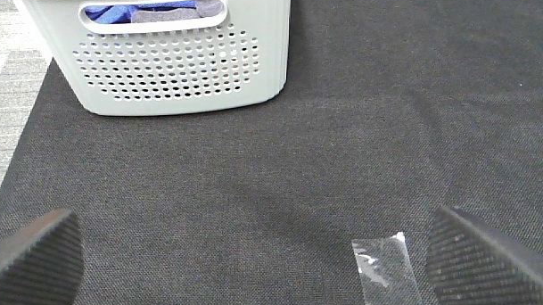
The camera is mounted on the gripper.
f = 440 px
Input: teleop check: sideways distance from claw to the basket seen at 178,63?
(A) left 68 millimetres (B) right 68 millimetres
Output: A
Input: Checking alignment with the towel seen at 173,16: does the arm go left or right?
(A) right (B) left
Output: B
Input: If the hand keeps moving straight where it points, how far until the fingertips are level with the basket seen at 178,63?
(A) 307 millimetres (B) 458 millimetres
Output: A
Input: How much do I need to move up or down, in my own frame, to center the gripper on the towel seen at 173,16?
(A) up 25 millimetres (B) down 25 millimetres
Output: A
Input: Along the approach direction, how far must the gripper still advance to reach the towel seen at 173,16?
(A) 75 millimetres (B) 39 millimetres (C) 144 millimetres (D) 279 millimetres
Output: D
